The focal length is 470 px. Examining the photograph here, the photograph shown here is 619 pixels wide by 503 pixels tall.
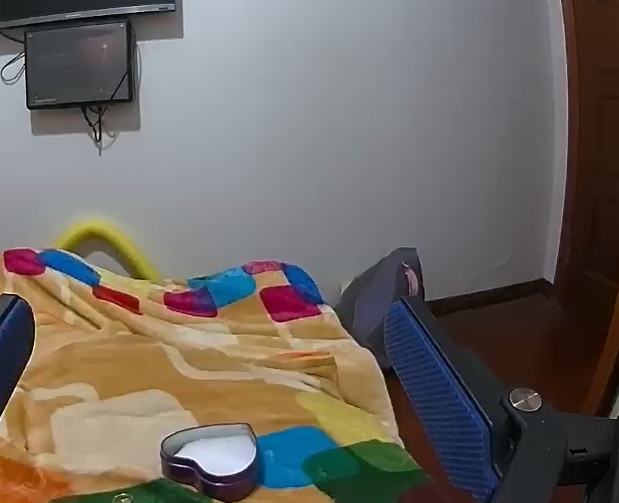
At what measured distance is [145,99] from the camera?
1503 mm

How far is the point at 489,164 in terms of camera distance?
6.349ft

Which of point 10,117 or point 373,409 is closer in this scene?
point 373,409

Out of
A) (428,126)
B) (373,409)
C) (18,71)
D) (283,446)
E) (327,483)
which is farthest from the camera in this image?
(428,126)

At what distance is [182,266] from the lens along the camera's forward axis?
5.636 feet

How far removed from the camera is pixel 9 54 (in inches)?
51.86

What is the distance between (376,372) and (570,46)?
1849 millimetres

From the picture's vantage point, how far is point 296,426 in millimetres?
522

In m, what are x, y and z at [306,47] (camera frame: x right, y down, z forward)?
(0.009, -0.736, 1.591)

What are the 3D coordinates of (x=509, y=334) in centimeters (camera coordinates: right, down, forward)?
(88.5, 38.2, 189.2)

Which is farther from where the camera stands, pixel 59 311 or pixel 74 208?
pixel 74 208

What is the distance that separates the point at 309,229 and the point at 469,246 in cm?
77.0

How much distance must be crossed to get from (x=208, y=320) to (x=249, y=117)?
0.917 meters

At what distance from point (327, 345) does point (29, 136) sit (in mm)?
1330

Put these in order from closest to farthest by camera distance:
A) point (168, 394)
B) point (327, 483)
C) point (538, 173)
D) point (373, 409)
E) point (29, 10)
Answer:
point (327, 483), point (168, 394), point (373, 409), point (29, 10), point (538, 173)

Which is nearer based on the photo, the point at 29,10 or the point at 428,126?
the point at 29,10

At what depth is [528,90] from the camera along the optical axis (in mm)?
1893

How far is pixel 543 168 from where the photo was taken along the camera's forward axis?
2.032 meters

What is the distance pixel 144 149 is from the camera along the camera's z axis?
1555 millimetres

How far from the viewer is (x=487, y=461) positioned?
8.3cm

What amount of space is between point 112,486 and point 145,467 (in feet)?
0.149

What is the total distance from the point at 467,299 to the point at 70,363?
188.5cm

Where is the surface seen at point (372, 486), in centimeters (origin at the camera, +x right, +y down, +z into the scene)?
(7.4, 23.6, 42.5)
